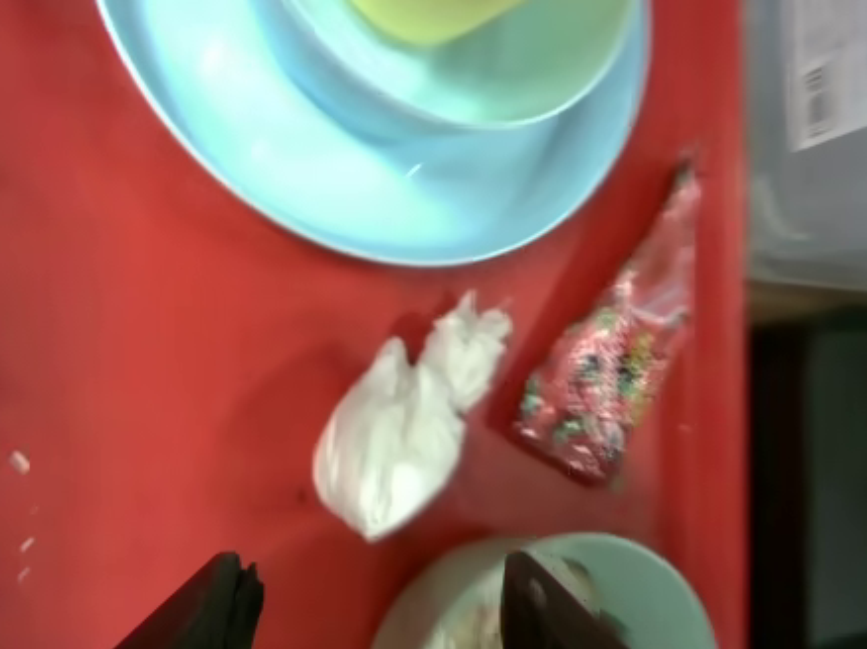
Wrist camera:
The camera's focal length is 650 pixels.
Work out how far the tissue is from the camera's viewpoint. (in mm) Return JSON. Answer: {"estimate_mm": 180}
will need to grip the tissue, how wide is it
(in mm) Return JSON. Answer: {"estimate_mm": 36}
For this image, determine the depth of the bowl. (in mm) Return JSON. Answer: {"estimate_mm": 195}
